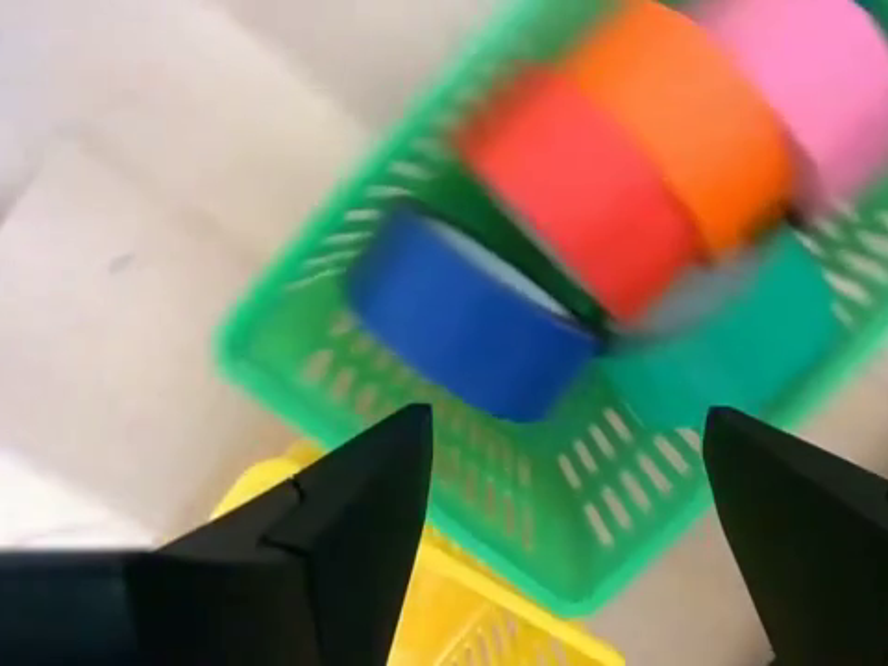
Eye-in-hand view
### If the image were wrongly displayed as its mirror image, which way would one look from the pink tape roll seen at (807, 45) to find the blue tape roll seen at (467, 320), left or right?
right

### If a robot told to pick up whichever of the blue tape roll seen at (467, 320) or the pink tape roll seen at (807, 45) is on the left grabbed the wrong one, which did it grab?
the pink tape roll

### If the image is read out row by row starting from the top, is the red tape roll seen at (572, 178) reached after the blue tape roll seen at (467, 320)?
no

